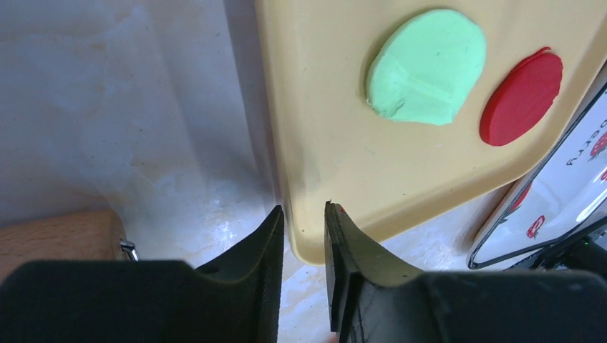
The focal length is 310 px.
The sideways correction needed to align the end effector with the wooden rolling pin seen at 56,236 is 79 millimetres to the left.
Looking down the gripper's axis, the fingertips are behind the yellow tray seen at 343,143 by 27 millimetres.
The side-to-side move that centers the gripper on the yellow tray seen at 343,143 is 17 millimetres to the right.
